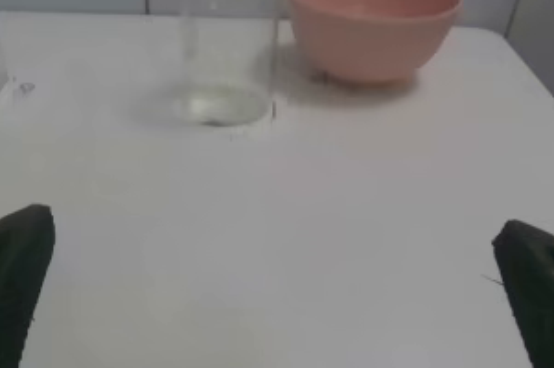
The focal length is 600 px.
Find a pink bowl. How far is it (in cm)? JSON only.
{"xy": [394, 0], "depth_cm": 56.7}
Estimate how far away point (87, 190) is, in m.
0.41
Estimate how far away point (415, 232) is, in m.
0.38
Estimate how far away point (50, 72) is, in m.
0.55
